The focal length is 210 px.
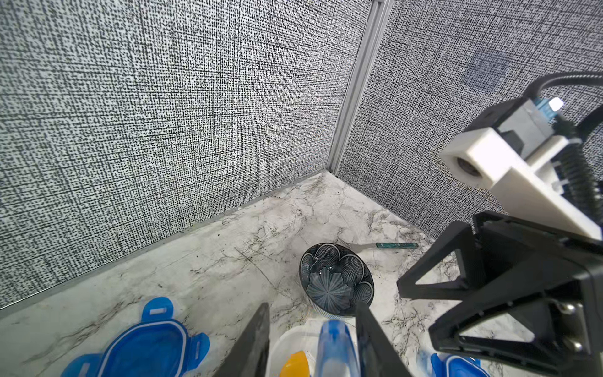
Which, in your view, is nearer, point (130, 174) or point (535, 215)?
point (535, 215)

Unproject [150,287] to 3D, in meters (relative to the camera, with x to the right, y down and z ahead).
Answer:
(-0.210, 0.119, 0.279)

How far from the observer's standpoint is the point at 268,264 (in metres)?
0.35

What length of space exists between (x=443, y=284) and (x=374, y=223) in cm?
34.1

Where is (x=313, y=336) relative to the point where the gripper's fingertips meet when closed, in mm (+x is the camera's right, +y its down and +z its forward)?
(7, 132, 190)

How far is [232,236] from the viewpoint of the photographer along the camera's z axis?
378 mm

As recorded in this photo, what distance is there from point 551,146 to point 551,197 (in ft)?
0.09

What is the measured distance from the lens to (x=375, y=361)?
6.5cm

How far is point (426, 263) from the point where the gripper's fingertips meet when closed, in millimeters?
128

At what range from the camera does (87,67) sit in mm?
222

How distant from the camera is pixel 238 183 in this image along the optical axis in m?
0.45

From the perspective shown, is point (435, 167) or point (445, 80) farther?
point (435, 167)

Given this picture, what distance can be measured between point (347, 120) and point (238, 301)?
0.54 metres

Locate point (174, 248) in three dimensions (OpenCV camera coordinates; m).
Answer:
(-0.210, 0.084, 0.330)

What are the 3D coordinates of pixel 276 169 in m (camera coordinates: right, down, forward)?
(-0.078, -0.051, 0.521)

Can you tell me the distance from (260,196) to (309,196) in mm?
123

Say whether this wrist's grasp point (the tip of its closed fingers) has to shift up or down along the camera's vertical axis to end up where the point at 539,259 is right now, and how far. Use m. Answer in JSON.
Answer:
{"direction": "up", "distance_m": 0.018}

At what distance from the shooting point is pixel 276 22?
0.35 metres

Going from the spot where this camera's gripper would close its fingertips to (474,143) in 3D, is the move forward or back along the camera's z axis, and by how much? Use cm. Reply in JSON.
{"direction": "forward", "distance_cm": 3.0}

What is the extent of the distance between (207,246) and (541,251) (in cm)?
37.8

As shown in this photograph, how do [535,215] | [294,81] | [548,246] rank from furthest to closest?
[294,81] > [535,215] > [548,246]

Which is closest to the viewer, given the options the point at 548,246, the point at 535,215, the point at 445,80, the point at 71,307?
the point at 548,246

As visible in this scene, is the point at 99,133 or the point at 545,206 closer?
the point at 545,206

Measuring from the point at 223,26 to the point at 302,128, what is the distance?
0.887 feet

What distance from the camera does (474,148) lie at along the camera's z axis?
0.12m

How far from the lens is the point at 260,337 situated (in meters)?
0.08

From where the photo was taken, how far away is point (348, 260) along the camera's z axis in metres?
0.34
